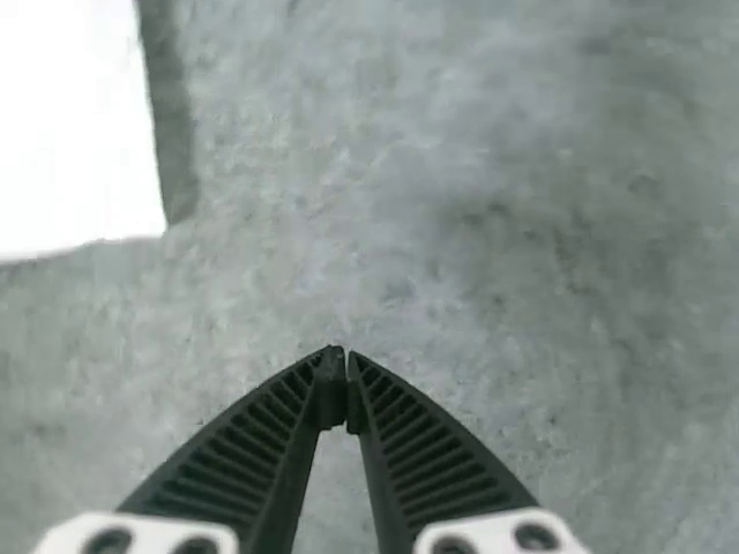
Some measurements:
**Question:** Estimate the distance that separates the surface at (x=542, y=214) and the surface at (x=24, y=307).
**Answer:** ~19.3 centimeters.

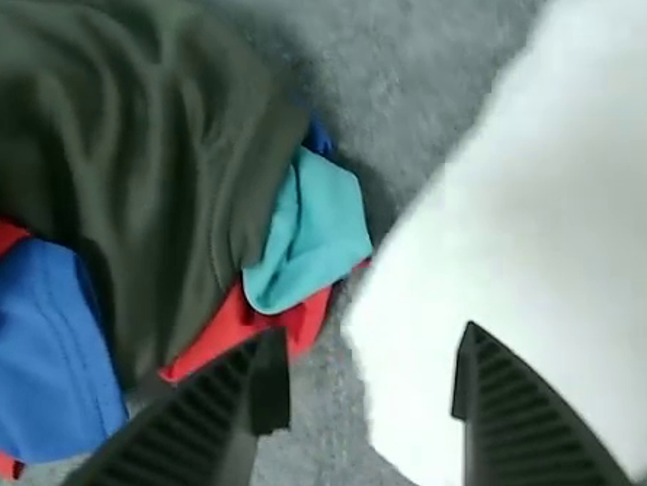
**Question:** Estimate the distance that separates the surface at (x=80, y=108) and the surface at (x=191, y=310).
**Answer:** ~9.0 centimeters.

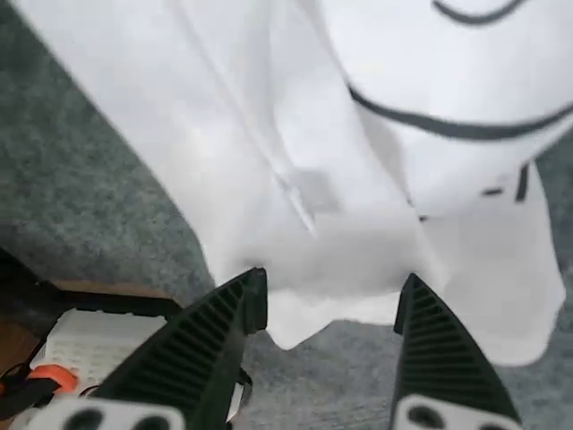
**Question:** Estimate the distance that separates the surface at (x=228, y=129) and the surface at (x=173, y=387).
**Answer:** ~7.9 centimeters.

